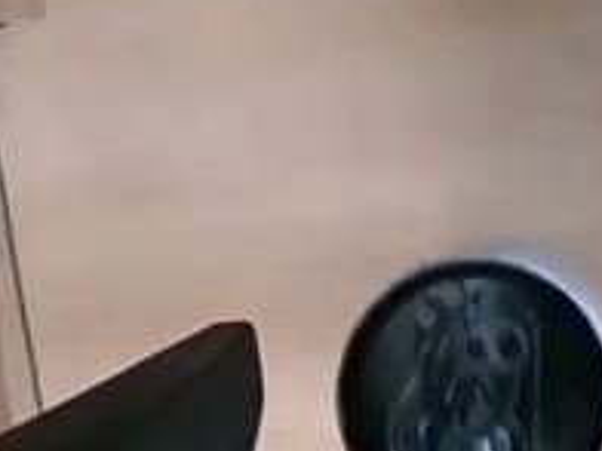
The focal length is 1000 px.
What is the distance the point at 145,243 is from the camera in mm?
384

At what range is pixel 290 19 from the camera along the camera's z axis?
370 mm

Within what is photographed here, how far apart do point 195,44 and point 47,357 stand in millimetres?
125

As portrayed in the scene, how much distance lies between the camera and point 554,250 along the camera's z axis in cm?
34.0

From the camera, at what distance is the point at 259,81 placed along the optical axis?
1.223 feet

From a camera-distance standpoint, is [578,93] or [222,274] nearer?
[578,93]

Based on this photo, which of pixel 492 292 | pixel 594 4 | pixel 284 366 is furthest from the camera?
pixel 284 366

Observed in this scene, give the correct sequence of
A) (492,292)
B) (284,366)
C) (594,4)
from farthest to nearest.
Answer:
(284,366)
(594,4)
(492,292)

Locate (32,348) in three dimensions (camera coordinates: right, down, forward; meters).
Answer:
(-0.093, 0.044, 0.395)

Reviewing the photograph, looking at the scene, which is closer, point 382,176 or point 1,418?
point 382,176

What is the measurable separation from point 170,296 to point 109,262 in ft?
0.085

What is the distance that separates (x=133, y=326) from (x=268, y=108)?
0.092 metres

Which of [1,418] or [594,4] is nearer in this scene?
[594,4]

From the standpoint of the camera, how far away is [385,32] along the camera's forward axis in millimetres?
359

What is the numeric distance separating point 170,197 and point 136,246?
0.071ft

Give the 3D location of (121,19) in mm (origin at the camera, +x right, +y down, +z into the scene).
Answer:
(-63, -76, 388)

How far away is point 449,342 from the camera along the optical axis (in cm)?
19.6

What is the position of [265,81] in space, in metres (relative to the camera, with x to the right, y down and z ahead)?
(-0.011, -0.052, 0.372)

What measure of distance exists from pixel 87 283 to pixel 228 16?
109 millimetres

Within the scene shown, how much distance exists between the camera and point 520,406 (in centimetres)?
19.1

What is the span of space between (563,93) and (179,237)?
0.484ft

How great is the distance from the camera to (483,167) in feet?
1.142

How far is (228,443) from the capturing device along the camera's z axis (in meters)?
0.101
